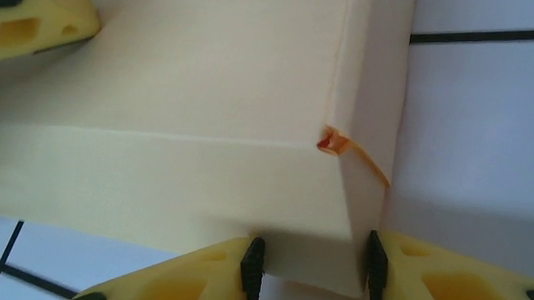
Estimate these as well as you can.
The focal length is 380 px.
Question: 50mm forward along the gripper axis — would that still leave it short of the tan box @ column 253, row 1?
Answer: nope

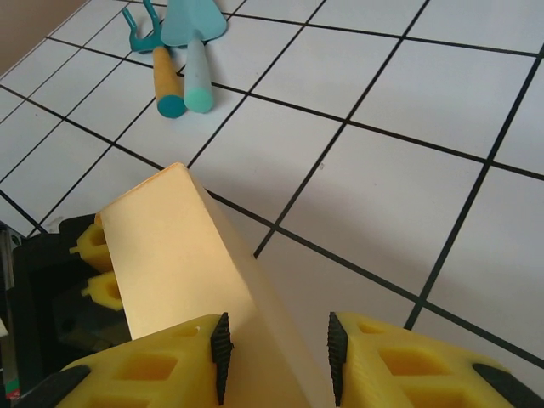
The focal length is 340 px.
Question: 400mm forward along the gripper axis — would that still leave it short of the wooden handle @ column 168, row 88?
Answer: nope

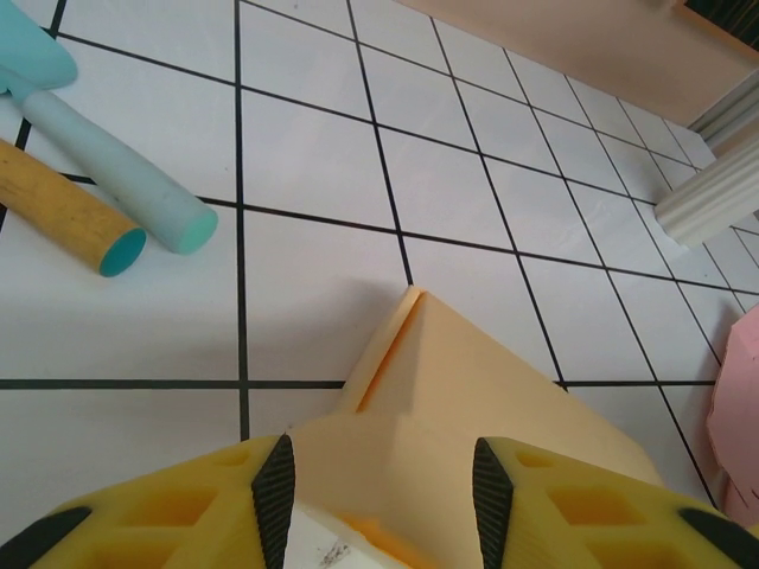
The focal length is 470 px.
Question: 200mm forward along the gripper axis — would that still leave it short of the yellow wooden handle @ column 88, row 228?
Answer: nope

